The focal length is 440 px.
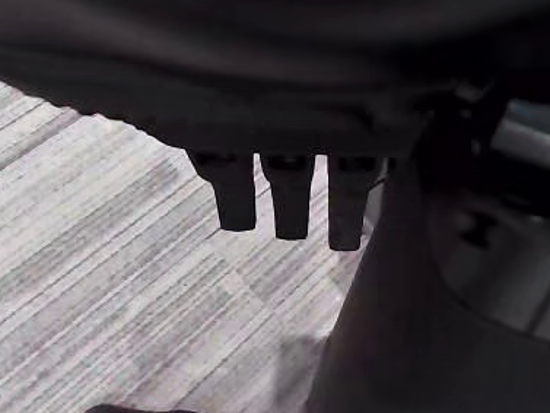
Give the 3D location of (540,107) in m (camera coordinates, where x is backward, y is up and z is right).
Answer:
(-0.050, 0.012, 0.032)

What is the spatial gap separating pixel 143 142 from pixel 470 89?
622 mm

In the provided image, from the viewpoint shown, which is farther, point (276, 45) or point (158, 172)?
point (158, 172)

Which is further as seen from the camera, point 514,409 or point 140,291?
point 140,291

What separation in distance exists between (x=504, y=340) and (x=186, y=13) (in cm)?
5.5

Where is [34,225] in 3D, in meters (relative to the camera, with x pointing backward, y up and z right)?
(-0.605, -0.027, -0.295)

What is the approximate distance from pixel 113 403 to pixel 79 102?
0.581 m

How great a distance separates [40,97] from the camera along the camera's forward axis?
0.235ft

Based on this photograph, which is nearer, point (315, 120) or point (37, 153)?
point (315, 120)

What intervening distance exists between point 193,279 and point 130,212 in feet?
0.392

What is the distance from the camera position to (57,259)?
0.597 m

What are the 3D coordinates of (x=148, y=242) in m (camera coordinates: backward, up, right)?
(-0.607, -0.050, -0.162)

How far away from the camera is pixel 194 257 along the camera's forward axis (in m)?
0.607

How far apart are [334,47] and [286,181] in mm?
76

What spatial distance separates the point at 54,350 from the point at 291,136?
59.9cm

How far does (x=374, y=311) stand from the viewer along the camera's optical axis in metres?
0.068

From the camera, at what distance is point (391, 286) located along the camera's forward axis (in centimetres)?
6.4

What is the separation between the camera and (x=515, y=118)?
0.167 feet

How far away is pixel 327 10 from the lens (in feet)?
0.155

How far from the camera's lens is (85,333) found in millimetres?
577

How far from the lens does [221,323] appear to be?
0.590 metres
